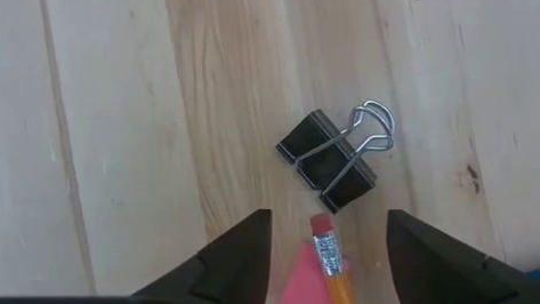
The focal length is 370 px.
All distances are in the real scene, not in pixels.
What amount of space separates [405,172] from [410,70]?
0.038 meters

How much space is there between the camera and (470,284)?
0.062m

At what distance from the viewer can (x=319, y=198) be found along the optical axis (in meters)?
0.135

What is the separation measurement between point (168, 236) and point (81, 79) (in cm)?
6.6

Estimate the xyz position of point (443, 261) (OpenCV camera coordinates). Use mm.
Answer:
(34, 22, 71)

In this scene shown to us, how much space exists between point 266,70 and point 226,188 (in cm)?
4.6

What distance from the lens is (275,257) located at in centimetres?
13.5

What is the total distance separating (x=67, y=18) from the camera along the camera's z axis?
0.469 ft

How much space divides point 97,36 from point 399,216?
0.124 meters

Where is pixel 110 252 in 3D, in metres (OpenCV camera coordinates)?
(-0.058, 0.037, 0.139)

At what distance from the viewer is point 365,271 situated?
134 mm

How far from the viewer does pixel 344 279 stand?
12.7 cm

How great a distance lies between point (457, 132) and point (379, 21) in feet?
0.166

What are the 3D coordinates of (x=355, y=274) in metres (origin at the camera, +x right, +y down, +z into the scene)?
(0.032, 0.045, 0.134)

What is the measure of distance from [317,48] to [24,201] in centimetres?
12.2

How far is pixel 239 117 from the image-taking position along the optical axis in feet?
0.453

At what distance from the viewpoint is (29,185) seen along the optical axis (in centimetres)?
14.1

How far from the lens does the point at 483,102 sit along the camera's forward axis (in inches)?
5.27
